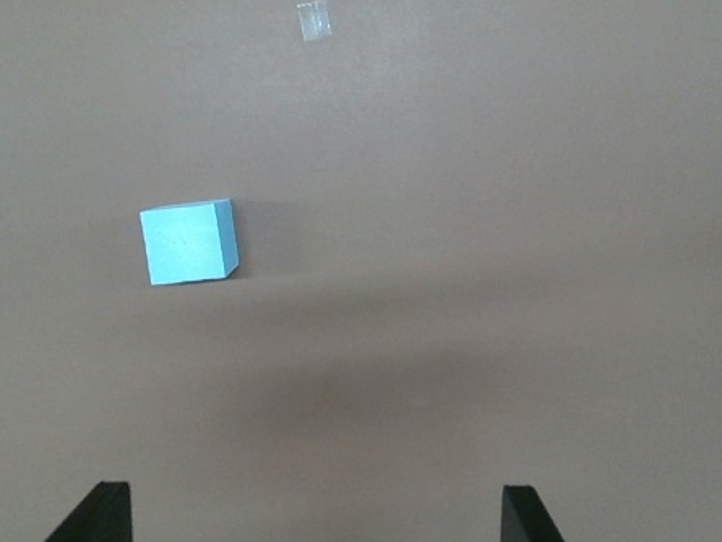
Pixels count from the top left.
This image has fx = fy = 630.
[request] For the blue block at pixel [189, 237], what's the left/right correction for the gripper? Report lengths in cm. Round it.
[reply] For the blue block at pixel [189, 237]: 13 centimetres to the left.
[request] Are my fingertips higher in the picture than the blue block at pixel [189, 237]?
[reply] No.
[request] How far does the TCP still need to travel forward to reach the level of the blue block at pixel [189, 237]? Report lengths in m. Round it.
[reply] Around 0.34 metres forward.
